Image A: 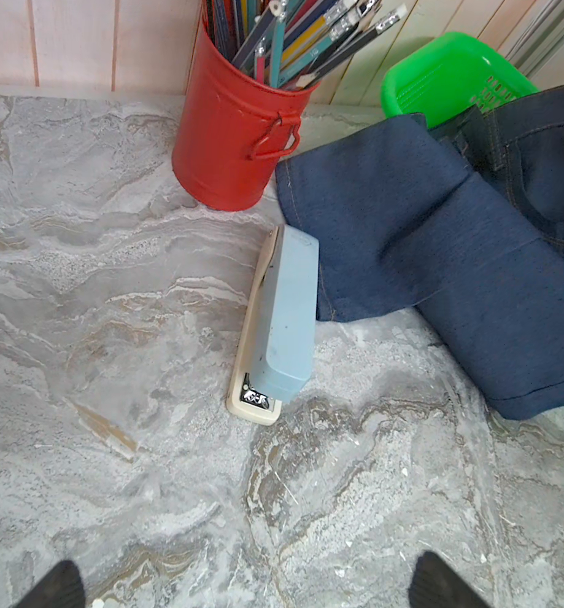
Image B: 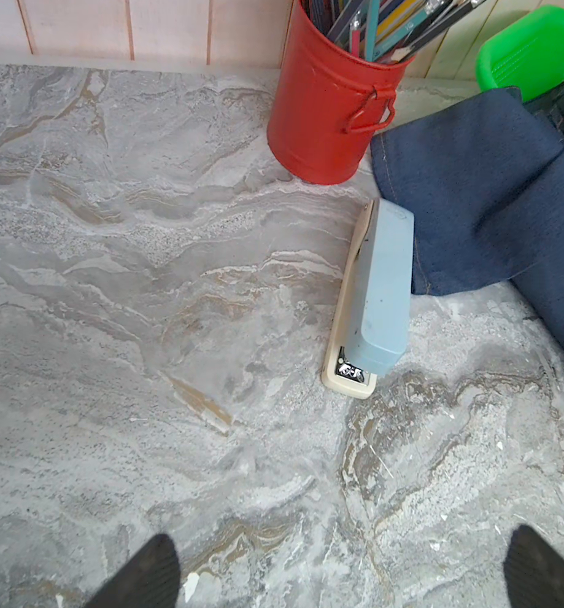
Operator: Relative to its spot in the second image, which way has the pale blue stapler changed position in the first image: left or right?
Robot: Left
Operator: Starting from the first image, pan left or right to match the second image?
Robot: Left
